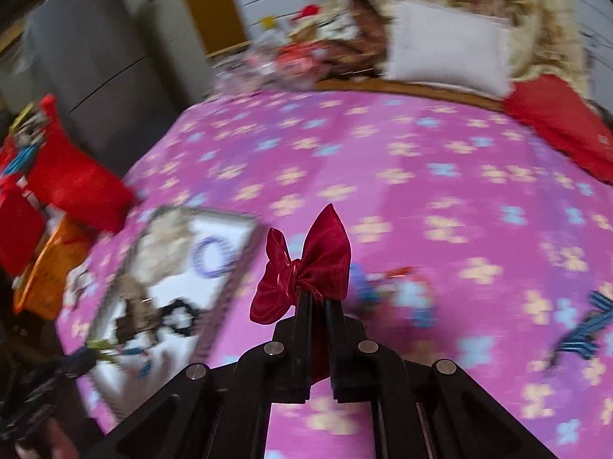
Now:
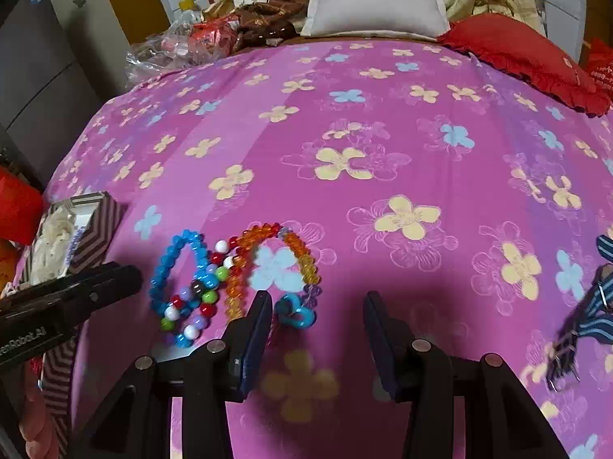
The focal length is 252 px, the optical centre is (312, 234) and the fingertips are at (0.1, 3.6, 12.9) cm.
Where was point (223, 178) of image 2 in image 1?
[362, 225]
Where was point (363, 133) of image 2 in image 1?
[459, 207]
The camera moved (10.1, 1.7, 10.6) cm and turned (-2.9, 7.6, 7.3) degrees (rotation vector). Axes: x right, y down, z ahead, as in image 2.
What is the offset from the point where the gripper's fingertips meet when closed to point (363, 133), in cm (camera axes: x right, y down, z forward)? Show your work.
Same point in image 1: (459, 207)
Lens distortion: too large to triangulate
Depth ≈ 21.0 cm
Right of the camera ≈ 4.6 cm
Down from the camera ≈ -9.1 cm
Offset = (right, down, depth) - fingertips = (4.6, -9.1, 21.0) - (0.1, 3.6, 12.9) = (4.5, -12.7, 8.1) cm
Between the fingers? no
